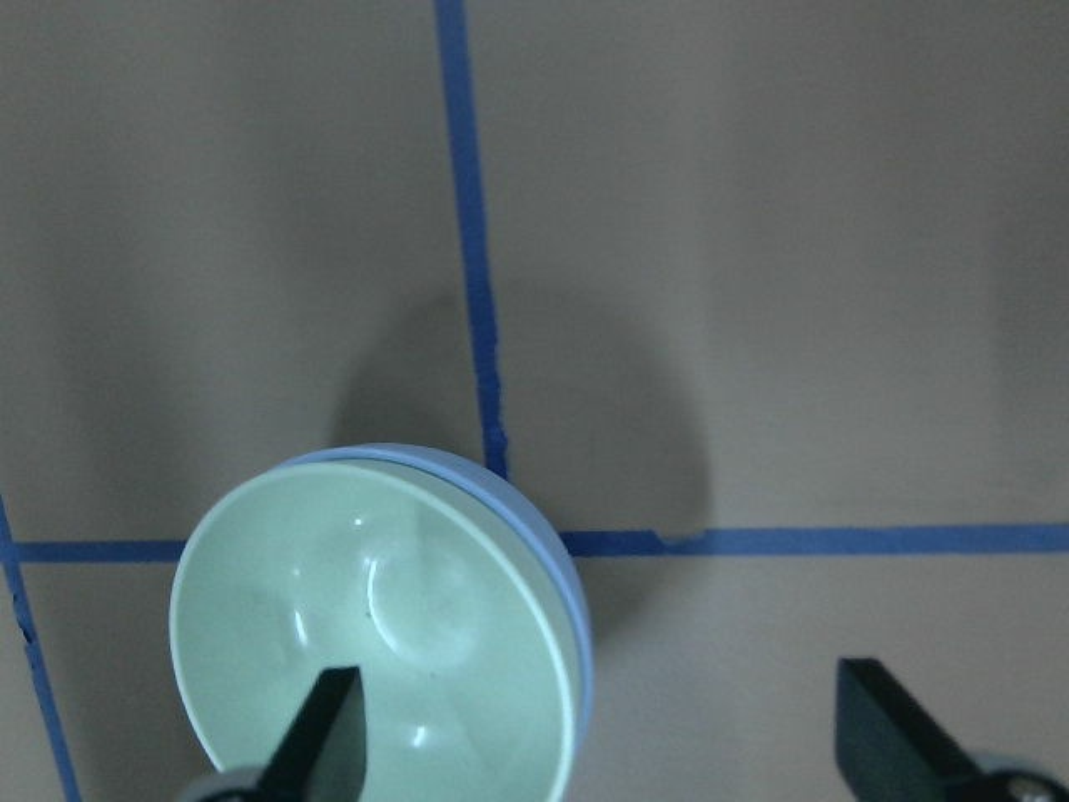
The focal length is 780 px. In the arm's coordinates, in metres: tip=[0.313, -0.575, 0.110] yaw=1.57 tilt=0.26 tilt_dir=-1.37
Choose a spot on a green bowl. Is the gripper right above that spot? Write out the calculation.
Green bowl: pixel (364, 563)
Going straight down, the gripper lands at: (657, 520)
Error right in the picture ≈ -0.104 m
Error up in the picture ≈ -0.018 m
Picture right, in the arm's axes = (cos(yaw), sin(yaw)) = (cos(1.57), sin(1.57)) = (0.001, 1.000)
Picture up, in the arm's axes = (-sin(yaw), cos(yaw)) = (-1.000, 0.001)
Move = error right × picture right + error up × picture up = -0.104 × (0.001, 1.000) + (-0.018) × (-1.000, 0.001) = (0.018, -0.104) m
Target = tip + move = (0.313, -0.575) + (0.018, -0.104) = (0.331, -0.679) m
Length of the move = √(0.018² + (-0.104)²) = 0.106 m
Lined up (within 0.02 m)? 0.106 ≥ 0.02, so no
